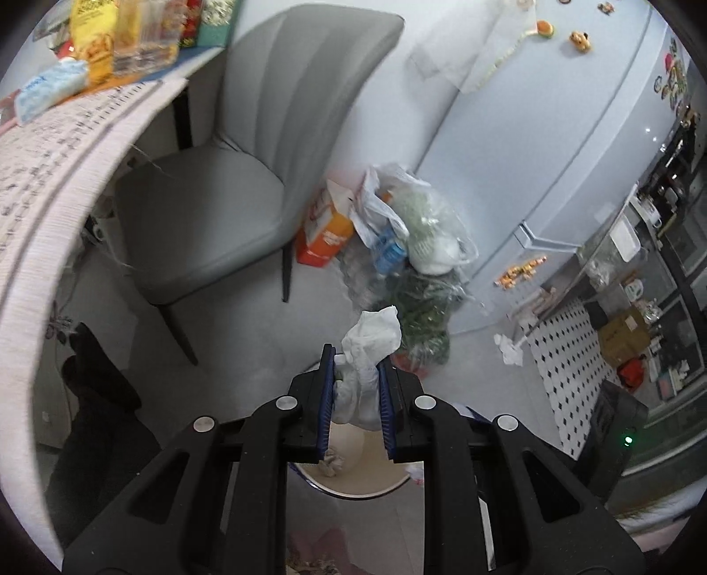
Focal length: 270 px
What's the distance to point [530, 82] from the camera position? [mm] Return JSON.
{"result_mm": 448}
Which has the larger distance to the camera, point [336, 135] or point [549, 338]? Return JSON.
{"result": "point [549, 338]"}
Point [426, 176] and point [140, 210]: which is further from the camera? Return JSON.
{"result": "point [426, 176]"}
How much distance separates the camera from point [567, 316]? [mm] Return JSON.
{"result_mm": 1537}
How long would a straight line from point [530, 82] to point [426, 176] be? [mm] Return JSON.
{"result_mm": 535}
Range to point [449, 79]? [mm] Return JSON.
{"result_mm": 627}
